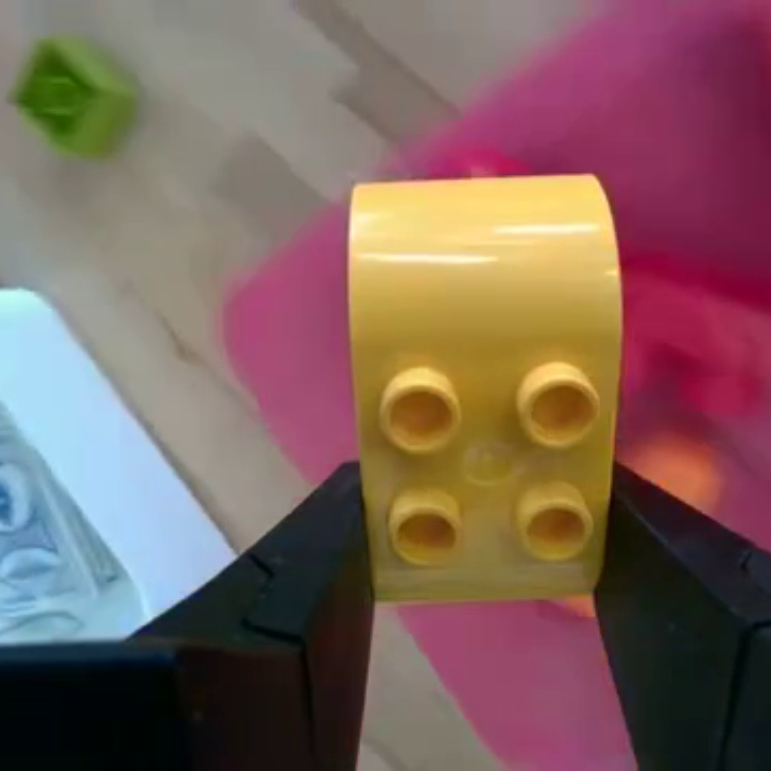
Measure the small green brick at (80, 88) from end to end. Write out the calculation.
Actual size ≈ 3.8 cm
Opposite edges: (48, 139), (102, 54)
Apparent size = √((102 - 48)² + (139 - 54)²) = 101 px
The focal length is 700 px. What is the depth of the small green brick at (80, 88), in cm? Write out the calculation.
Depth = focal length · actual size / apparent size = 700 · 3.8 / 101 = 26.3 cm
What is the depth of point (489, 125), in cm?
23.2
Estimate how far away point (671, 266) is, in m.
0.214
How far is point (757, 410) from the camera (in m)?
0.232
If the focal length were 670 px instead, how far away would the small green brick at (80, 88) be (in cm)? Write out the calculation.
Depth = focal length · actual size / apparent size = 670 · 3.8 / 101 = 25.2 cm
